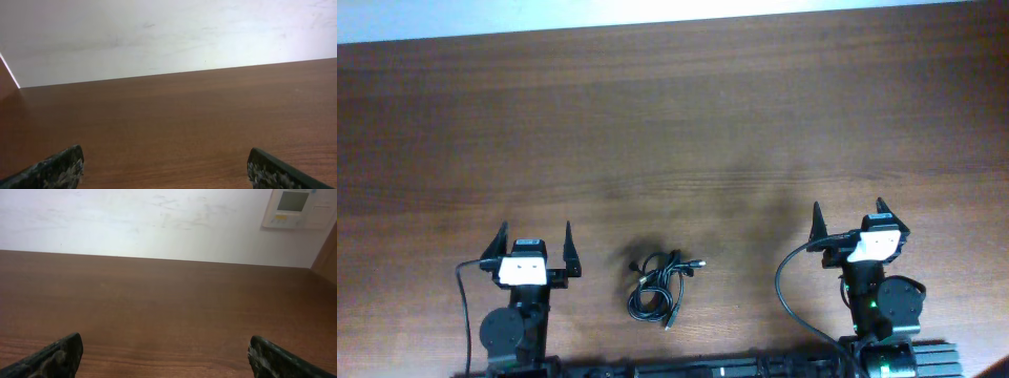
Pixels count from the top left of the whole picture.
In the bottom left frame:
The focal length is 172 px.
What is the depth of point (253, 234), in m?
0.587
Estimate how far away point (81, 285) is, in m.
0.443
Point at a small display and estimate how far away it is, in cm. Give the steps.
Pixel: (297, 208)
Endpoints: (280, 200), (305, 202)
Size in the image = sqrt((305 - 280)^2 + (202 - 200)^2) = 25 px
Actual size ≈ 8.1 cm
Depth = focal length * actual size / size in the image = 172 * 8.1 / 25 = 55.7 cm
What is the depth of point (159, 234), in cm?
58.5
